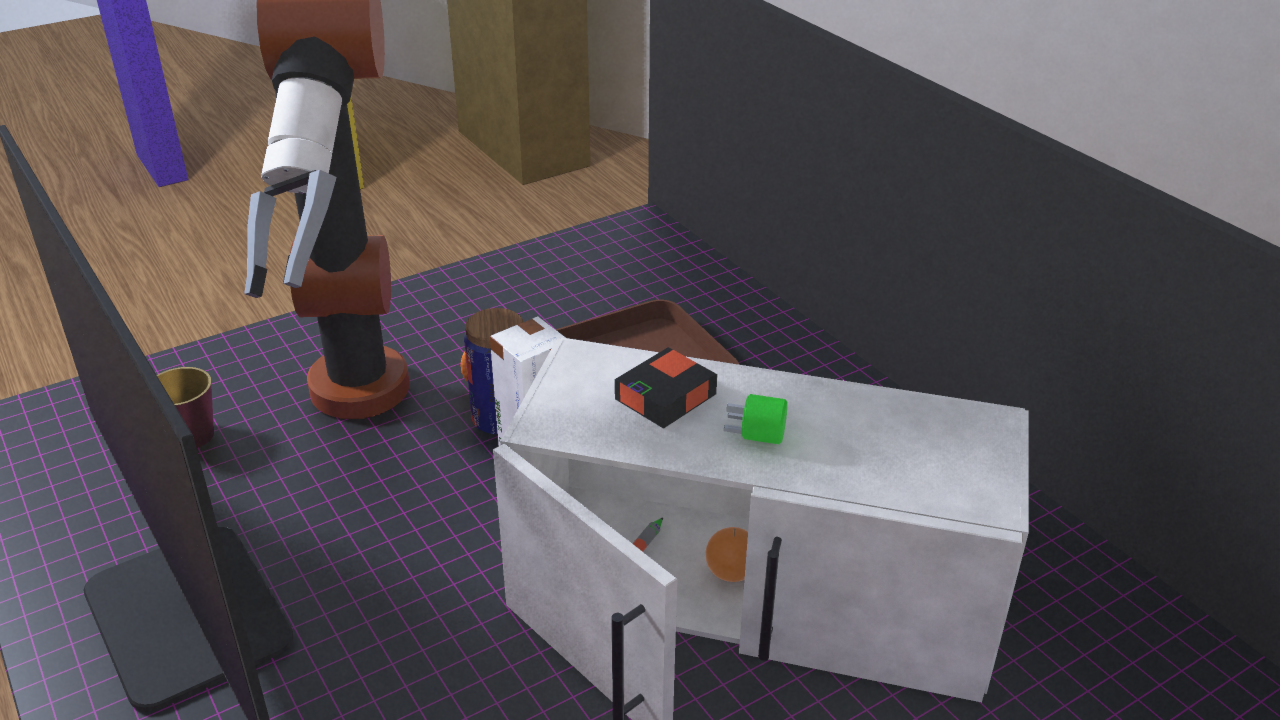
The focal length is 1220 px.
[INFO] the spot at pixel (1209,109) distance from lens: 3.44 meters
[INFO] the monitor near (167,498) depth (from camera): 1.05 meters
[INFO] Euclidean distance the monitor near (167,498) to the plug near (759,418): 0.54 meters
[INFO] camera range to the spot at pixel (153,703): 1.21 meters
